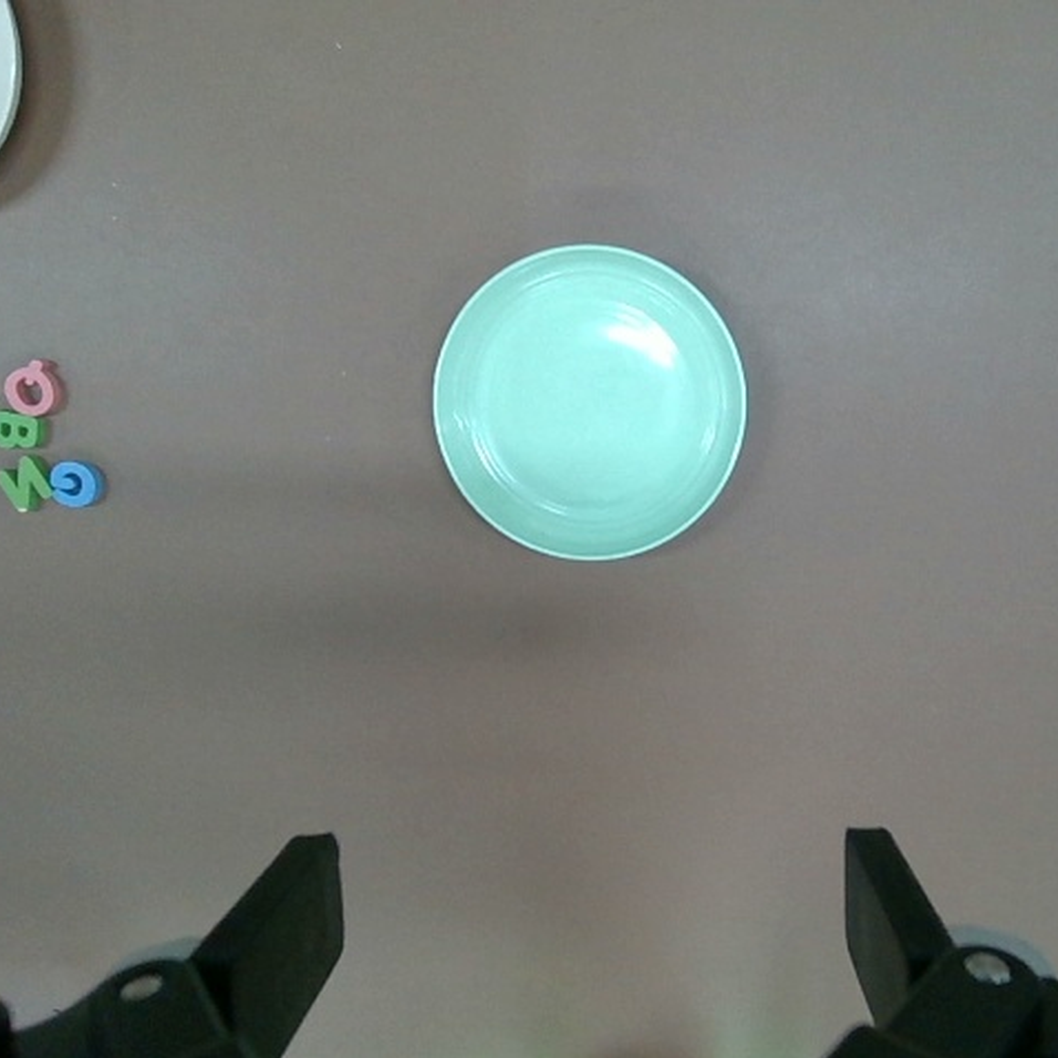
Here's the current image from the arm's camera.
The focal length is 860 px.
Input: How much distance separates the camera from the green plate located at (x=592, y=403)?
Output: Estimated at 562 millimetres.
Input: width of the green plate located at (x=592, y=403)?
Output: Best guess: 199 millimetres.
